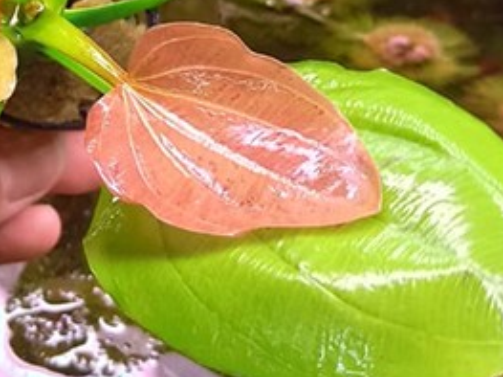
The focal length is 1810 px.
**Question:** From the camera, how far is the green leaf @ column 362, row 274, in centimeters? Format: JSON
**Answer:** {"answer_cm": 40.2}

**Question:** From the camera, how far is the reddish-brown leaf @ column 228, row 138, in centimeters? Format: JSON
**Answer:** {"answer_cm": 41.2}

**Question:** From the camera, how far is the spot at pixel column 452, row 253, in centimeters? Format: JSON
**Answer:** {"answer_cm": 40.4}

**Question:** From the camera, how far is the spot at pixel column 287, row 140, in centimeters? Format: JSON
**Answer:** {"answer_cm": 41.0}

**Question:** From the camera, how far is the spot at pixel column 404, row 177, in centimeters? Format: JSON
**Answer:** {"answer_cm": 42.0}

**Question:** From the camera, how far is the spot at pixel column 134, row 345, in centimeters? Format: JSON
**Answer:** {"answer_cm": 55.8}

